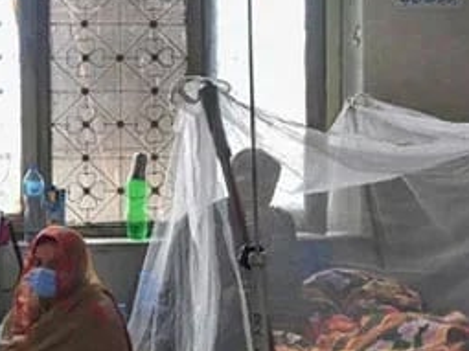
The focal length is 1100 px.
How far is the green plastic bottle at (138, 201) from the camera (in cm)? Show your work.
Opposite edges: (138, 152), (138, 240)
Physical size ≈ 32.8 cm
Size in pixels = 240 - 152 = 88 px
Distance from the camera = focal length · physical size / size in pixels = 1100 · 32.8 / 88 = 410.0 cm
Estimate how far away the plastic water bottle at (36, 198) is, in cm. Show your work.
Opposite edges: (31, 167), (33, 238)
Physical size ≈ 25.9 cm
Size in pixels = √((33 - 31)² + (238 - 167)²) = 71 px
Distance from the camera = focal length · physical size / size in pixels = 1100 · 25.9 / 71 = 401.3 cm
